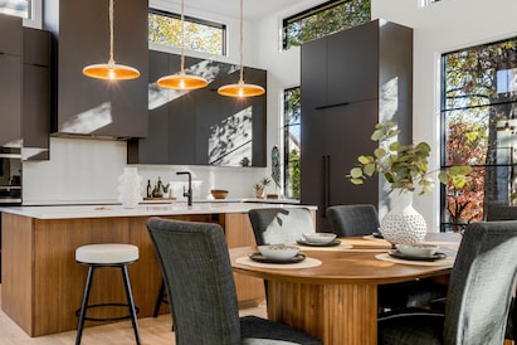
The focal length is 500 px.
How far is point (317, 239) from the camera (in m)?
2.688
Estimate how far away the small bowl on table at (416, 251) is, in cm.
227.0
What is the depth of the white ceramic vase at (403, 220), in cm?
253.7
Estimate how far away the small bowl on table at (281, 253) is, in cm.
214.6
